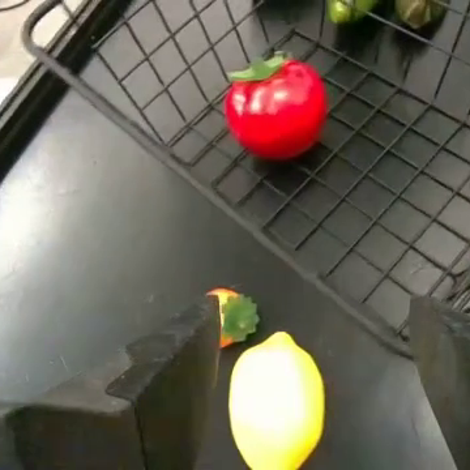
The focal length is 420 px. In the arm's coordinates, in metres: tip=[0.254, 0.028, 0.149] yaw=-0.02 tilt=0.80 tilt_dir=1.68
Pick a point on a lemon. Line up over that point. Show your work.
Lemon: pixel (274, 400)
Going straight down, the gripper lands at: (332, 384)
Error right in the picture ≈ -0.029 m
Error up in the picture ≈ -0.012 m
Picture right, in the arm's axes = (cos(yaw), sin(yaw)) = (cos(-0.02), sin(-0.02)) = (1.000, -0.020)
Picture up, in the arm's axes = (-sin(yaw), cos(yaw)) = (0.020, 1.000)
Move = error right * picture right + error up * picture up = -0.029 * (1.000, -0.020) + (-0.012) * (0.020, 1.000) = (-0.029, -0.011) m
Goal = tip + move = (0.254, 0.028) + (-0.029, -0.011) = (0.225, 0.017) m
Distance to move = sqrt((-0.029)^2 + (-0.011)^2) = 0.031 m
Lined up already (within 0.02 m)? 0.031 >= 0.02, so no
